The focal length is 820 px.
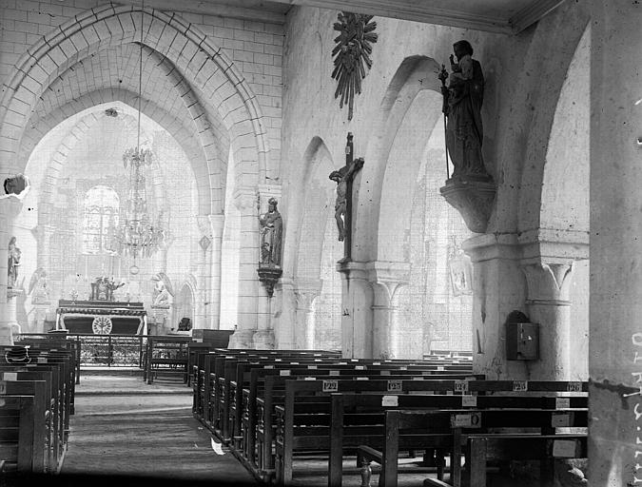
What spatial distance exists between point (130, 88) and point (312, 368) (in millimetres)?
15281

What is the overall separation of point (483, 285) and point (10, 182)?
9.60 m

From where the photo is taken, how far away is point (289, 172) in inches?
620

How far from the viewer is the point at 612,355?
3.66 m

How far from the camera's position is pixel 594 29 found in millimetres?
4070

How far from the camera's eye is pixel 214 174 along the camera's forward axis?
67.8ft

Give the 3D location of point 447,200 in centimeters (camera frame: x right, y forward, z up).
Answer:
(117, 762, 40)

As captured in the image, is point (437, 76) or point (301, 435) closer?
point (301, 435)

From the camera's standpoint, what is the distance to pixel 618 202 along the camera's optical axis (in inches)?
148

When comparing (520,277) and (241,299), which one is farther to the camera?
(241,299)

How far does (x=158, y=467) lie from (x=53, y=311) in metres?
20.4

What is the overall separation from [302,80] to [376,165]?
15.3 feet

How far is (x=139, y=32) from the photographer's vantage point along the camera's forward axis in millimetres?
16156

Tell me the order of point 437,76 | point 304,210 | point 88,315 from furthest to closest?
1. point 88,315
2. point 304,210
3. point 437,76

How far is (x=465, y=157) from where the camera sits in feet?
23.9

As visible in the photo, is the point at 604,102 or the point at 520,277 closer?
the point at 604,102

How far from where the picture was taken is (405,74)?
10297mm

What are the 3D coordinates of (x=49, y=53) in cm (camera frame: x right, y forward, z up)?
(-512, 1552, 358)

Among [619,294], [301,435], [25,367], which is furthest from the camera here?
[25,367]

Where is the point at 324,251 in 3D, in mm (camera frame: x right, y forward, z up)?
(73, 15805, -155)

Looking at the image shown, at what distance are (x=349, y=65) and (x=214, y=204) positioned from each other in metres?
9.71

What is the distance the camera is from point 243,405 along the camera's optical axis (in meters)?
7.06

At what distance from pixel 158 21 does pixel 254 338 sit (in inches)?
256
